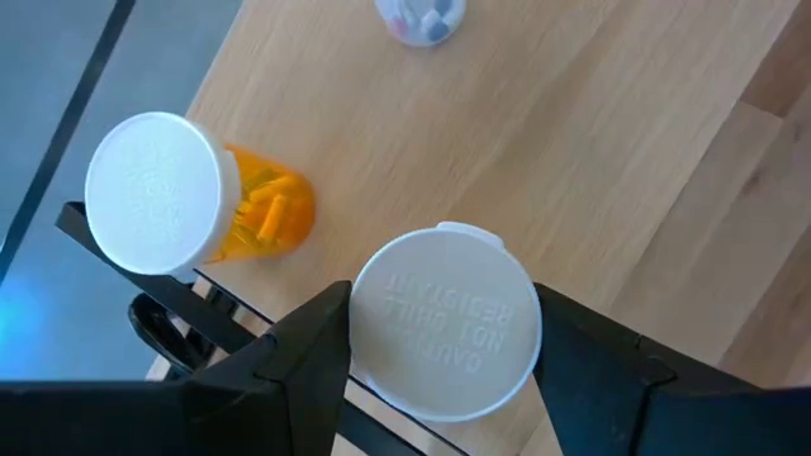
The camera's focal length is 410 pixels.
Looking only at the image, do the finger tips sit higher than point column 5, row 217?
Nope.
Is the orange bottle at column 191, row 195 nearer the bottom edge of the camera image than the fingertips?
Nope.
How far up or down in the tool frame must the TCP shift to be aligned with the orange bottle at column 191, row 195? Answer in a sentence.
The TCP, moving up or down in gripper coordinates to center on the orange bottle at column 191, row 195, needs to go 0.028 m up.
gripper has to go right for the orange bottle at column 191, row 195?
nope
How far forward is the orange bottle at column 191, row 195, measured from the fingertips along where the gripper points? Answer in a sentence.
The axial distance from the jaws to the orange bottle at column 191, row 195 is 0.006 m.
